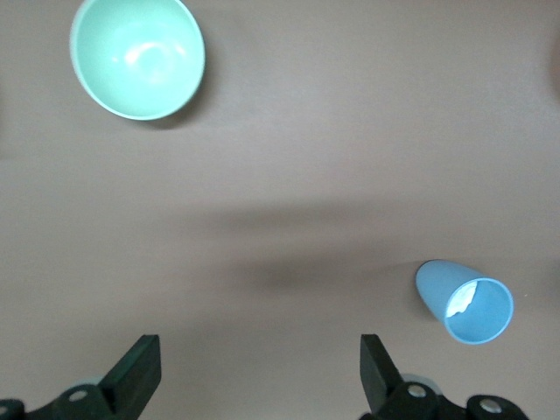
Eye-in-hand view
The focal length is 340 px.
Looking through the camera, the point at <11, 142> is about 16 in away.
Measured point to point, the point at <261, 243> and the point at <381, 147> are 8 in apart.
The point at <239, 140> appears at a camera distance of 17 in.
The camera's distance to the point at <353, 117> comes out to 17 in.
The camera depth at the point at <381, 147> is 17 in.
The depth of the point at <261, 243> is 18 in.
